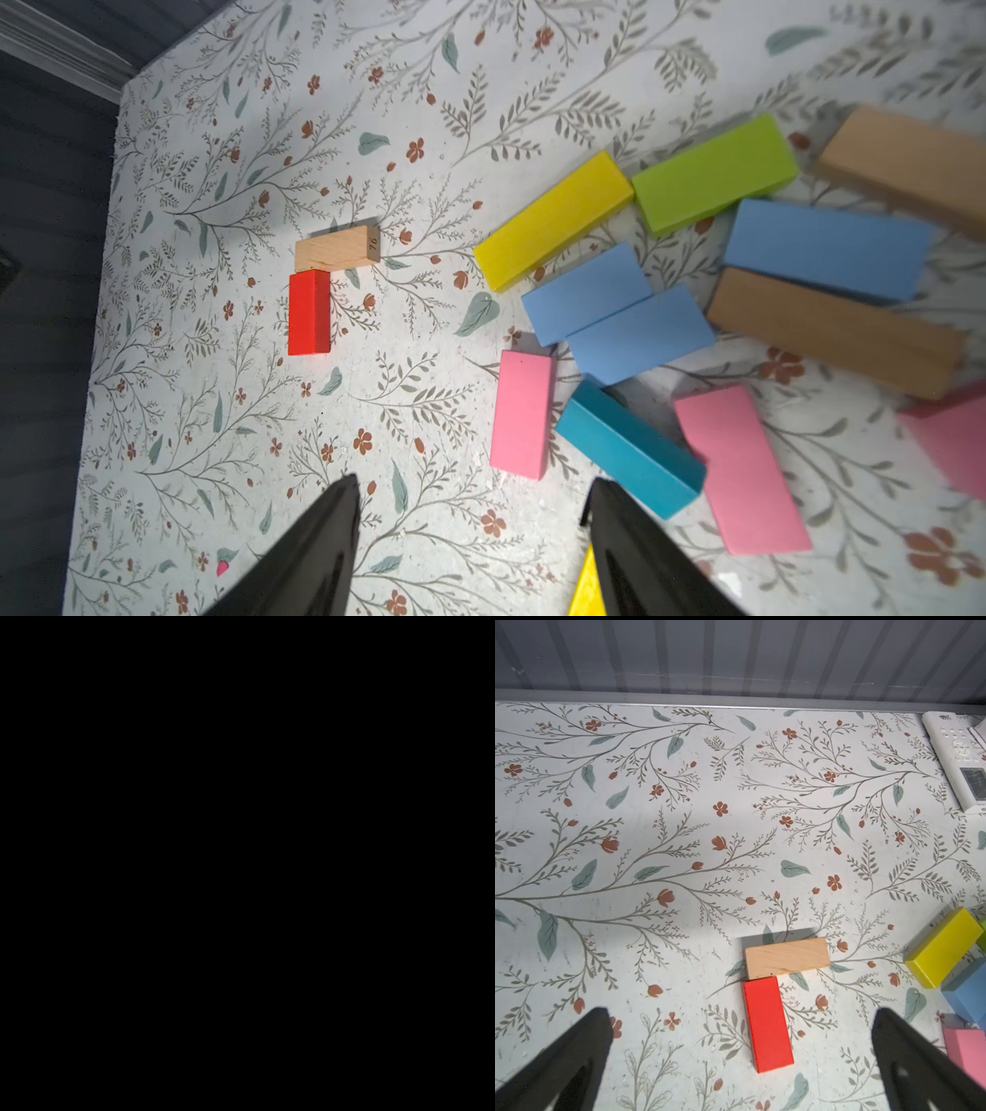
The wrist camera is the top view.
**How far does the hand have to reach forward to get level with the pink block near x=522, y=414 in centimeters? Just the number.**
7.9

**Which way should I jog the tool to line it up with the pink block near x=522, y=414, left or right?**
right

**From where this photo was taken, how far away is the teal block near x=629, y=448 in centimeters? Just the number.**
15.0

